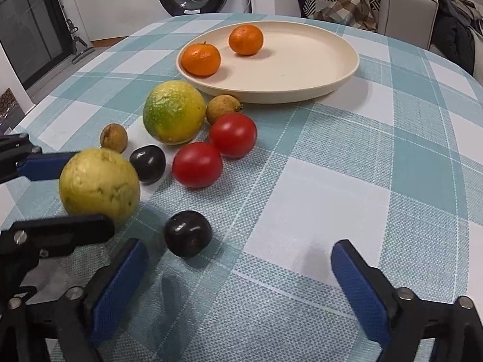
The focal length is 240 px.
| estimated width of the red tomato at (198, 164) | 3.3cm. |
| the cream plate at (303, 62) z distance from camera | 26.4cm. |
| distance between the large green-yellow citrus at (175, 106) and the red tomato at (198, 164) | 4.9cm. |
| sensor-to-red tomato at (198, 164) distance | 15.1cm. |
